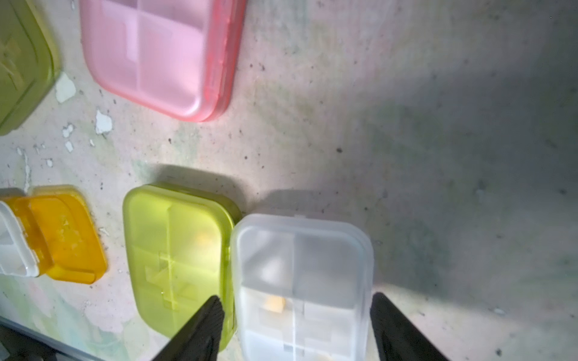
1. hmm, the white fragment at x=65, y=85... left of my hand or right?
left
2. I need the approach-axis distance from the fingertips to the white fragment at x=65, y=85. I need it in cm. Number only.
8.2
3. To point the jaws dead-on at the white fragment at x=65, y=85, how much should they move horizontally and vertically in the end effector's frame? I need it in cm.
left: 14.9 / up: 8.3
